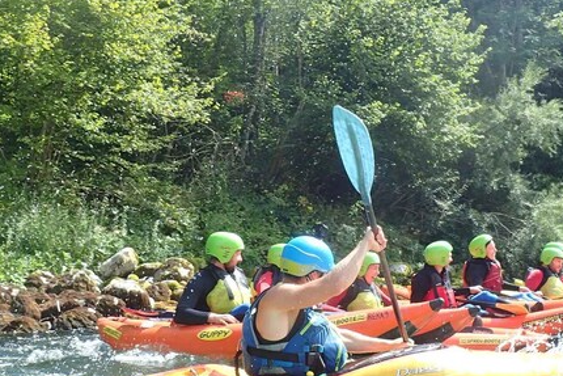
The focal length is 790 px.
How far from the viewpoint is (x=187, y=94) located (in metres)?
13.1

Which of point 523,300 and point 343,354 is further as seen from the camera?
point 523,300

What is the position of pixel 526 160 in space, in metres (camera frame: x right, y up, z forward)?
(5.73, 0.64, 17.89)

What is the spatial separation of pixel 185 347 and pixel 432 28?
8997 millimetres

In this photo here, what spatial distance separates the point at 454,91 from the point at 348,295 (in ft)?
23.8

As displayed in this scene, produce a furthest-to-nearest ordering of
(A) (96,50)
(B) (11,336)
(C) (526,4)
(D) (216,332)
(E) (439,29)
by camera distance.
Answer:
(C) (526,4), (E) (439,29), (A) (96,50), (B) (11,336), (D) (216,332)

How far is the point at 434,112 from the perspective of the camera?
46.0 feet

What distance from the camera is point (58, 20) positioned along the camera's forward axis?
11.9 m

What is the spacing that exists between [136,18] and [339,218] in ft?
17.4

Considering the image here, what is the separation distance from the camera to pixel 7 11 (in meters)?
12.0

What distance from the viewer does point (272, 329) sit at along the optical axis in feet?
15.8

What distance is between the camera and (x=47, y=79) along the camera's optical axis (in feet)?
38.4

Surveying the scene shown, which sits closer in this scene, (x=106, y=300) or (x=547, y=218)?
(x=106, y=300)

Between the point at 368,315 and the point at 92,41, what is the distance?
22.6ft

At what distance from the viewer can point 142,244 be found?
12.1 metres

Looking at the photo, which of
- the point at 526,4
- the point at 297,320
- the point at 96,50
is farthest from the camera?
the point at 526,4

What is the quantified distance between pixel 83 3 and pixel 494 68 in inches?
382

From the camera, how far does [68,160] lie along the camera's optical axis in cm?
1290

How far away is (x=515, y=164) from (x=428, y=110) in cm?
327

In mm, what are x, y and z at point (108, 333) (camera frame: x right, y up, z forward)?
(-1681, -1423, 7875)

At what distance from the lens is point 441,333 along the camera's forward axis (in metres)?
7.46

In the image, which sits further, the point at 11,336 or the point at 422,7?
the point at 422,7

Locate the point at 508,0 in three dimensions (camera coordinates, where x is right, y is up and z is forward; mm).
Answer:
(5448, 4494, 18453)
